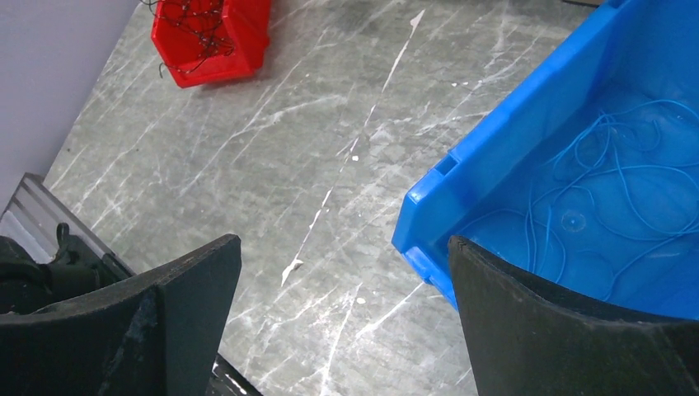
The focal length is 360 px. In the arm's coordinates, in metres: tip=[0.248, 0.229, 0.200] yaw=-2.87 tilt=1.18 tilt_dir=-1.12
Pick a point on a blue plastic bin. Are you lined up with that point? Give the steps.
Blue plastic bin: at (564, 186)
Spot straight below the gripper: (420, 265)
Offset right in the picture ≈ 0.109 m
Offset up in the picture ≈ 0.063 m
Picture right, in the arm's axes = (cos(yaw), sin(yaw)) = (cos(-2.87), sin(-2.87)) = (-0.963, -0.268)
Picture up, in the arm's axes = (-sin(yaw), cos(yaw)) = (0.268, -0.963)
Move = offset right × picture right + offset up × picture up = 0.109 × (-0.963, -0.268) + 0.063 × (0.268, -0.963) = (-0.088, -0.090) m
Target = tip + move = (0.248, 0.229) + (-0.088, -0.090) = (0.160, 0.139) m
Length of the move = √((-0.088)² + (-0.090)²) = 0.126 m
Lined up (within 0.02 m)? 0.126 ≥ 0.02, so no
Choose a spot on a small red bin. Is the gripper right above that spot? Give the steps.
Small red bin: at (236, 22)
Spot straight below the gripper: (420, 265)
Offset right in the picture ≈ -0.188 m
Offset up in the picture ≈ 0.269 m
Picture right, in the arm's axes = (cos(yaw), sin(yaw)) = (cos(-2.87), sin(-2.87)) = (-0.963, -0.268)
Picture up, in the arm's axes = (-sin(yaw), cos(yaw)) = (0.268, -0.963)
Move = offset right × picture right + offset up × picture up = -0.188 × (-0.963, -0.268) + 0.269 × (0.268, -0.963) = (0.253, -0.209) m
Target = tip + move = (0.248, 0.229) + (0.253, -0.209) = (0.501, 0.020) m
Length of the move = √(0.253² + (-0.209)²) = 0.328 m
Lined up (within 0.02 m)? 0.328 ≥ 0.02, so no
